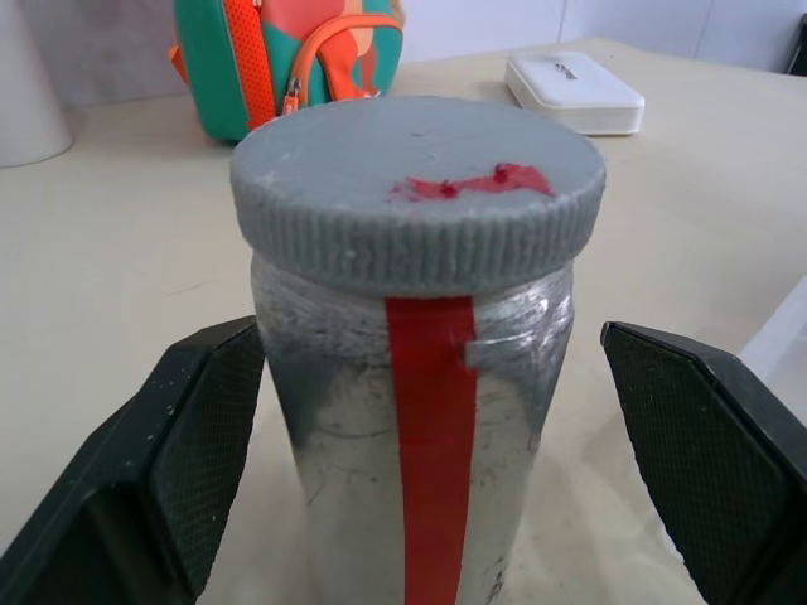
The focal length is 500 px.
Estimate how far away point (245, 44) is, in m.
0.32
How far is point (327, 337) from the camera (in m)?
0.06
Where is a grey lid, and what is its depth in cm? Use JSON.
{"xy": [325, 211], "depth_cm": 5.3}
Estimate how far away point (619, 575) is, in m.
0.12
